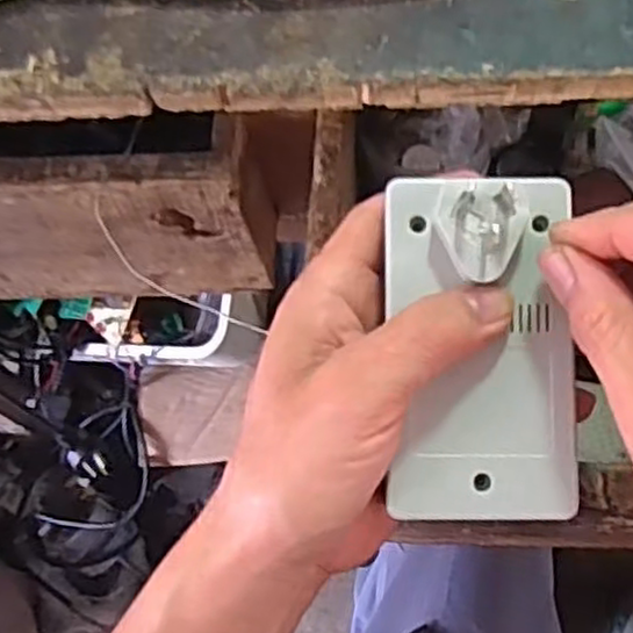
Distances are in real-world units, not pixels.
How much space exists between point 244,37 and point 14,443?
0.887 meters

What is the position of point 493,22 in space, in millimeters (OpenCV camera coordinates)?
(73, -121, 329)

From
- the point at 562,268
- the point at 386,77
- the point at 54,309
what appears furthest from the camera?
the point at 54,309

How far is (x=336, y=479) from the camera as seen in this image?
25.8 cm

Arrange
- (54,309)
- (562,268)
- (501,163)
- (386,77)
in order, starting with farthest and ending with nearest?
(54,309) → (501,163) → (386,77) → (562,268)

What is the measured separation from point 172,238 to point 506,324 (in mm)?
237

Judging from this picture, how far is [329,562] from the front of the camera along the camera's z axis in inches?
11.59

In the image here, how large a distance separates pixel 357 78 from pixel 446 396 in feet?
0.439

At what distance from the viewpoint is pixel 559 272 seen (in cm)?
25.1

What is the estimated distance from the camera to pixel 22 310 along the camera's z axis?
870mm

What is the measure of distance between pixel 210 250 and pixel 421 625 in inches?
10.97

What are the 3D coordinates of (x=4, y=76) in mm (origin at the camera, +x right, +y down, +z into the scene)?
(-126, -99, 345)

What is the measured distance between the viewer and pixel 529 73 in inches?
12.49

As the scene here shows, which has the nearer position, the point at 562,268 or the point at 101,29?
the point at 562,268

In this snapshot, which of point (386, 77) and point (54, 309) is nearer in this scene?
point (386, 77)

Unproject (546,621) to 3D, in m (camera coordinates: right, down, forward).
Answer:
(0.156, 0.204, 0.555)

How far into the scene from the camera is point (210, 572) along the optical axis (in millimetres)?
273

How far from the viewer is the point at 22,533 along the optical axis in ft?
3.387

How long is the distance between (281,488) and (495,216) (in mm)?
110

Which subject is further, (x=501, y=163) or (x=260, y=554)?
(x=501, y=163)

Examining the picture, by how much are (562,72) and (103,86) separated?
18.4 centimetres

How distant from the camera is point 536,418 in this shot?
27.3 cm

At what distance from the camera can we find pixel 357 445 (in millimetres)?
254
